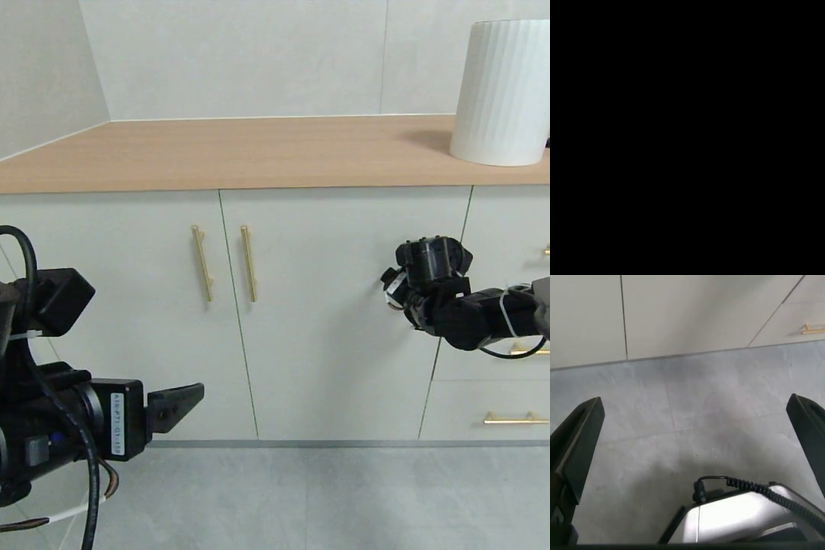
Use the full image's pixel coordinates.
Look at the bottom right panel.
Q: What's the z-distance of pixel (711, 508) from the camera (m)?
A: Estimated at 0.559 m.
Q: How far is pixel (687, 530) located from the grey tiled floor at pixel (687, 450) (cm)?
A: My estimate is 27.9 cm.
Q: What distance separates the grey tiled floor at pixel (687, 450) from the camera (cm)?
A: It's 79.1 cm away.
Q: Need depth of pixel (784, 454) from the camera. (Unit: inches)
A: 34.1 in or so.
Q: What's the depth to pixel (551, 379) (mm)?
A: Somewhere near 735 mm.
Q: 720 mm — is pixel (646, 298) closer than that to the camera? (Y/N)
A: Y
